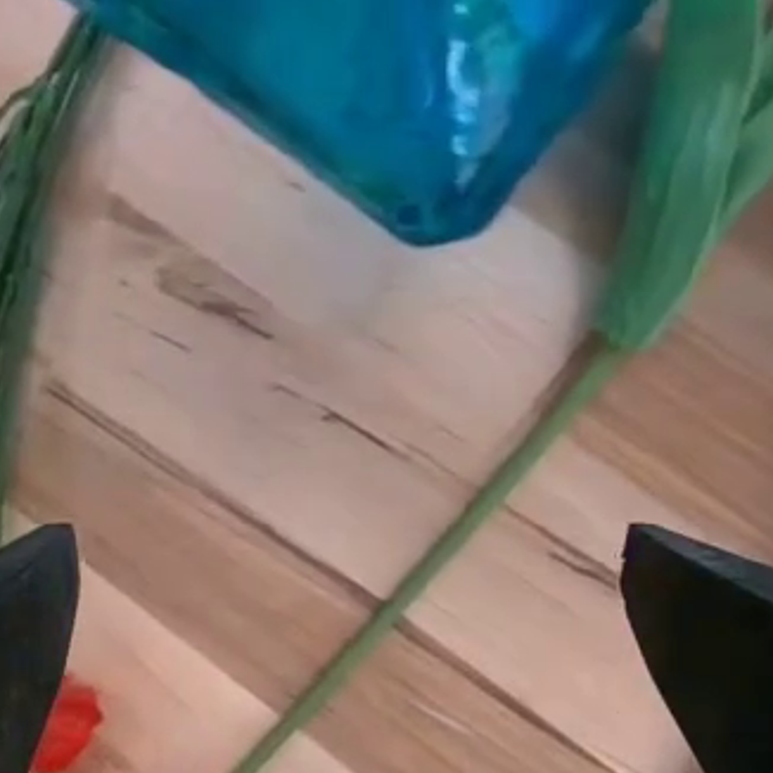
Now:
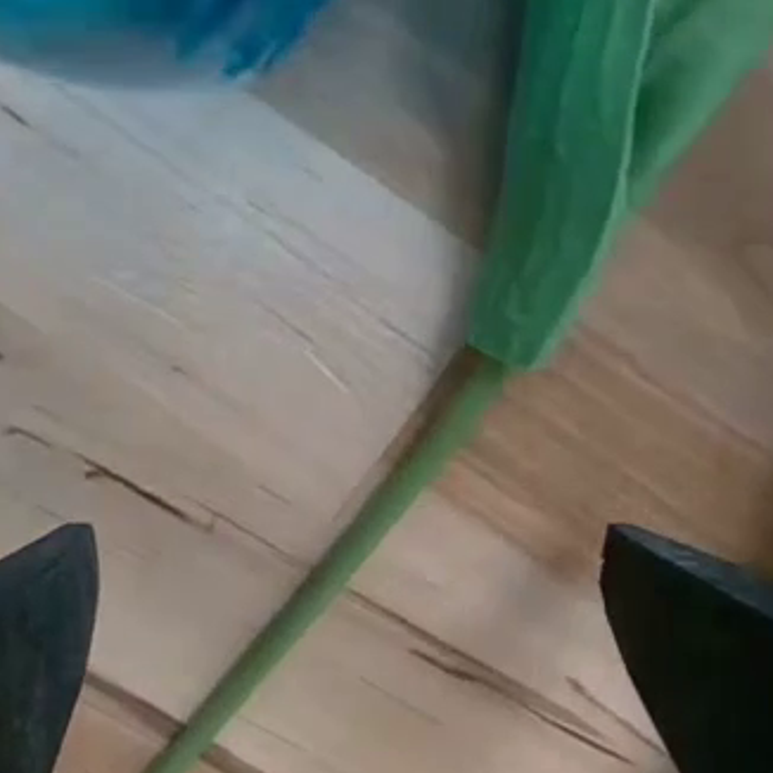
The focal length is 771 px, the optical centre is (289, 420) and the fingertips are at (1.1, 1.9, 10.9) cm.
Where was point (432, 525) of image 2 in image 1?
[566, 459]
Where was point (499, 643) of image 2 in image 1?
[614, 550]
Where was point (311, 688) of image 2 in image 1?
[477, 579]
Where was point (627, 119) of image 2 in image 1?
[721, 181]
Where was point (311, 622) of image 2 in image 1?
[476, 529]
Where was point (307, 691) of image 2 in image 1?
[473, 580]
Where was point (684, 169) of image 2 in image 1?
[756, 210]
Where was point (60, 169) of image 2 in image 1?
[321, 217]
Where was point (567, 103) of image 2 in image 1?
[678, 174]
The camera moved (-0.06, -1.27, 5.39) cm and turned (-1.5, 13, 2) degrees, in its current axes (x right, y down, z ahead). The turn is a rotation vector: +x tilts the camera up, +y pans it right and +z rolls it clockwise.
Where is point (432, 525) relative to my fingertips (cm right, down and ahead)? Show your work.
Match in image 1: (566, 459)
Lens distortion: small
With the camera's turn undone = (566, 459) rotated by (1.5, -13, -2) degrees = (381, 431)
Parallax in y = 431 − 525 = -94 px
Pixels from centre = 431 − 420 = 11 px
Depth = (focal length × move down − pixels from centre × move ahead) ÷ parallax = (771 × (-1.27) − 11 × 5.39) ÷ (-94) = (-979.17 − 59.29) ÷ (-94) = -1038.46 ÷ (-94) = 11.0 cm
Right of the camera = (x − centre x) × depth ÷ focal length = (432 − 289) × 11.0 ÷ 771 = 2.0 cm
Down from the camera = (y − centre y) × depth ÷ focal length = (525 − 420) × 11.0 ÷ 771 = 1.5 cm
Offset = (right, down, depth) − fingertips = (2.0, 1.5, 11.0) − (1.1, 1.9, 10.9) = (0.9, -0.4, 0.1) cm
If I closed now, would that point be between the fingertips? yes
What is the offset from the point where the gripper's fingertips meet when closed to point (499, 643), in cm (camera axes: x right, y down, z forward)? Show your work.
Match in image 1: (614, 550)
Lens distortion: small
With the camera's turn undone = (614, 550) rotated by (1.5, -13, -2) degrees = (426, 514)
Parallax in y = 514 − 643 = -129 px
Pixels from centre = 514 − 420 = 94 px
Depth = (focal length × move down − pixels from centre × move ahead) ÷ parallax = (771 × (-1.27) − 94 × 5.39) ÷ (-129) = (-979.17 − 506.66) ÷ (-129) = -1485.83 ÷ (-129) = 11.5 cm
Right of the camera = (x − centre x) × depth ÷ focal length = (499 − 289) × 11.5 ÷ 771 = 3.1 cm
Down from the camera = (y − centre y) × depth ÷ focal length = (643 − 420) × 11.5 ÷ 771 = 3.3 cm
Offset = (right, down, depth) − fingertips = (3.1, 3.3, 11.5) − (1.1, 1.9, 10.9) = (2.0, 1.4, 0.6) cm
If I closed now, would that point be between the fingertips? maybe
